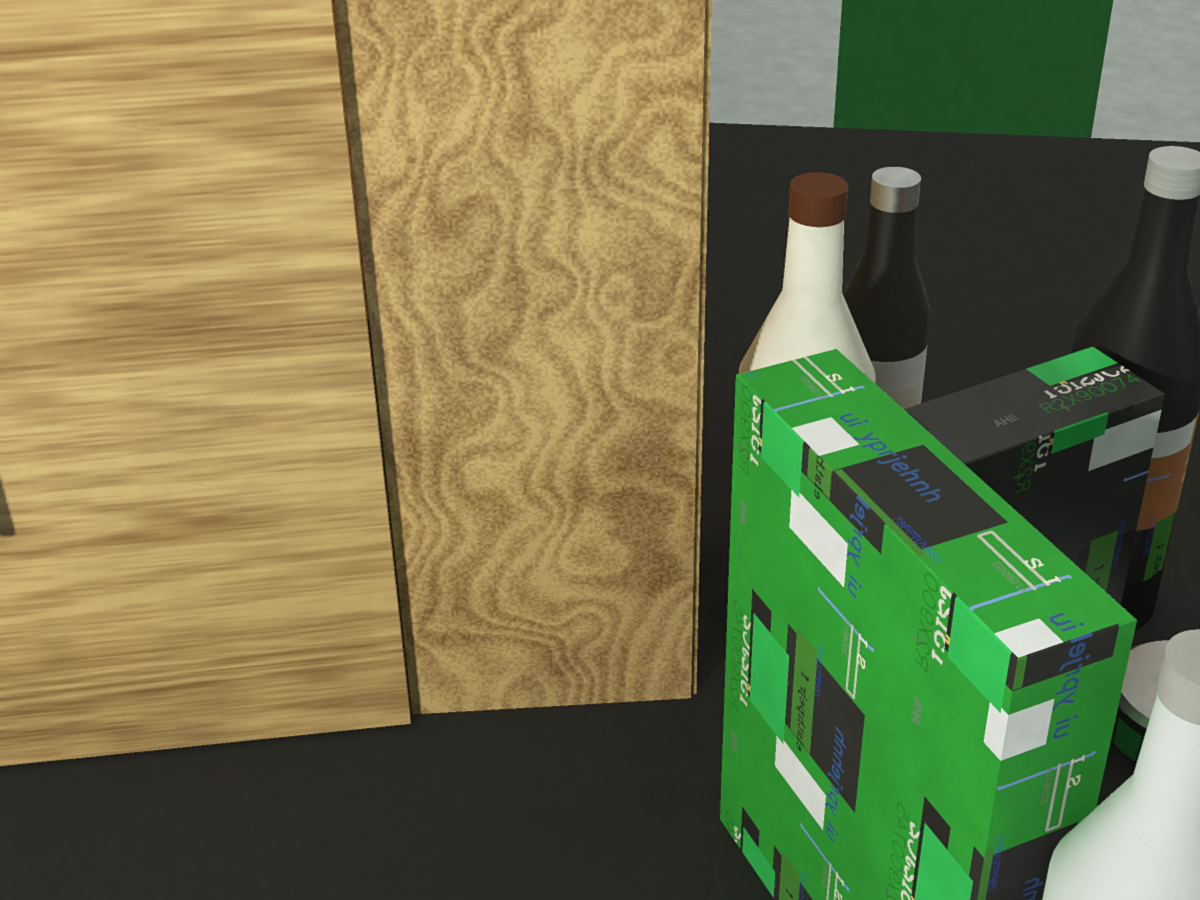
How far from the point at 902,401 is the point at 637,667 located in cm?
26.9

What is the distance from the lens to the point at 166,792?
3.040 feet

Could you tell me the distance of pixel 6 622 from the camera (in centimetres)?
88.6

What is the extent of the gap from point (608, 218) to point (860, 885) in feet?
1.092

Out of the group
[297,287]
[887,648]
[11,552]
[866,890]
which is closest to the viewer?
[887,648]

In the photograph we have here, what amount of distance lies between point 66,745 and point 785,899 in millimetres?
412

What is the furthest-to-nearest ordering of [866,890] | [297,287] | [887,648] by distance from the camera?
1. [297,287]
2. [866,890]
3. [887,648]

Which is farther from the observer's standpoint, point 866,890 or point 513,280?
point 513,280

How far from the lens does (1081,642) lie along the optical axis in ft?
1.945

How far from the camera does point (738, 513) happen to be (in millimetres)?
777

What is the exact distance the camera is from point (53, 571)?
87.1 cm

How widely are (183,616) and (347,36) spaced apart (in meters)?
0.336

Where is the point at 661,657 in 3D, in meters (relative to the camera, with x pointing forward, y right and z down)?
(0.963, 0.036, 0.120)

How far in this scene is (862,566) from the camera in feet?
2.212

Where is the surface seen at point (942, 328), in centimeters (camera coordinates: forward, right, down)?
(133.1, 27.4, -9.7)

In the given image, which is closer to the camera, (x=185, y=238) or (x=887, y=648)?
(x=887, y=648)

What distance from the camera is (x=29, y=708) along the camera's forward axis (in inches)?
36.25

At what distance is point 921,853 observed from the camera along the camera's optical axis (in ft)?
2.259

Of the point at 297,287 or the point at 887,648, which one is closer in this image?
the point at 887,648

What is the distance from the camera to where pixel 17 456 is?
829 mm

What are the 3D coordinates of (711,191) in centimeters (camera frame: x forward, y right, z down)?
(154.3, 10.4, -24.0)

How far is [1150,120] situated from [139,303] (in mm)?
3405

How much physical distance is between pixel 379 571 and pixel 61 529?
0.544ft
